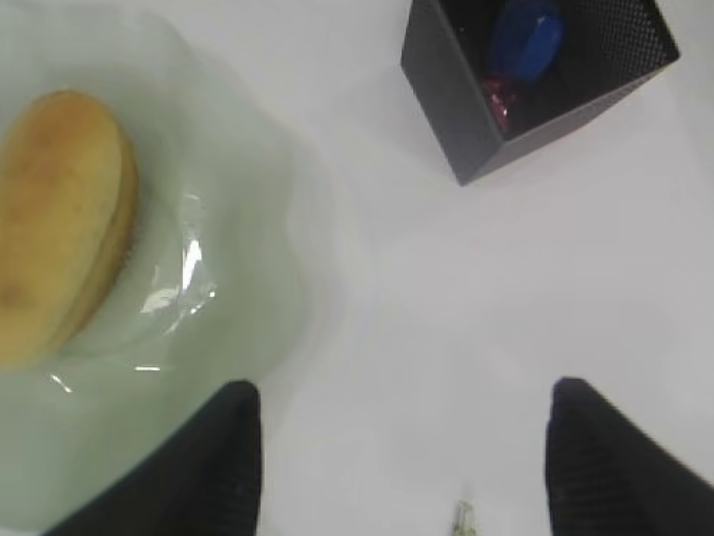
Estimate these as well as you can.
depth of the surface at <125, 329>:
346 millimeters
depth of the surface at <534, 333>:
353 millimeters
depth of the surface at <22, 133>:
294 millimeters
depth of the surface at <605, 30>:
277 millimeters
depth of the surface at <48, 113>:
295 millimeters
